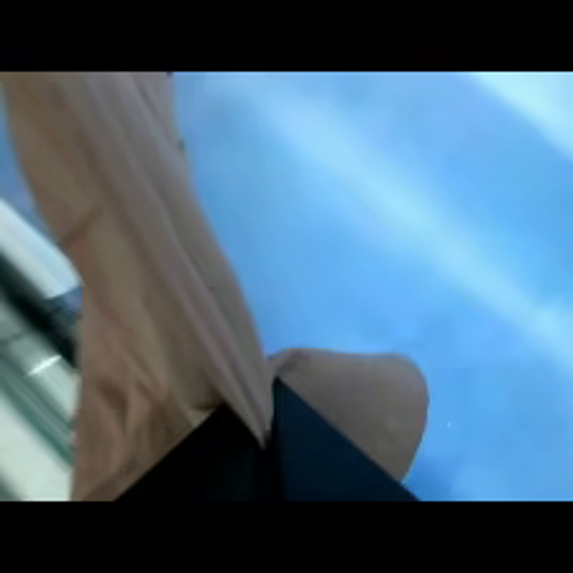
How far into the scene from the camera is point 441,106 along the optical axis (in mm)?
404

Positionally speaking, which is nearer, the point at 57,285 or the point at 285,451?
the point at 285,451

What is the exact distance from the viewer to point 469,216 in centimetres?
39.5

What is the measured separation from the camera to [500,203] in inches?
15.37

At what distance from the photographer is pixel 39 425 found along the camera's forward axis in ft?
1.593

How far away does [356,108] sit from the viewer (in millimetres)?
419

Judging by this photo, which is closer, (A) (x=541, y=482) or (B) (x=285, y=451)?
(B) (x=285, y=451)

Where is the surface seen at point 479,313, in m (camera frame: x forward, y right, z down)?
(0.391, 0.154, -0.003)

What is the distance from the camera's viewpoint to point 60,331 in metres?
0.483

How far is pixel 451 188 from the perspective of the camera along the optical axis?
39.9cm

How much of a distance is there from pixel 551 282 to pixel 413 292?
86 mm

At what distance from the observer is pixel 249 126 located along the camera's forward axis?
435 mm

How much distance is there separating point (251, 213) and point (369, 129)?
0.102 m

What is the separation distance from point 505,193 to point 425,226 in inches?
2.13

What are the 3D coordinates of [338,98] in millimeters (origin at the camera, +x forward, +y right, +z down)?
(422, 65, -158)

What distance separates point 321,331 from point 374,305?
0.042 metres

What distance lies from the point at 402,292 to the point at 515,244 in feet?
0.256

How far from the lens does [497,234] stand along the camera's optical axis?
0.390 m

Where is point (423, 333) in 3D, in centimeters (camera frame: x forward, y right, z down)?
(40.0, 11.9, 1.1)

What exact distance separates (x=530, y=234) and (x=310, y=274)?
0.481 feet
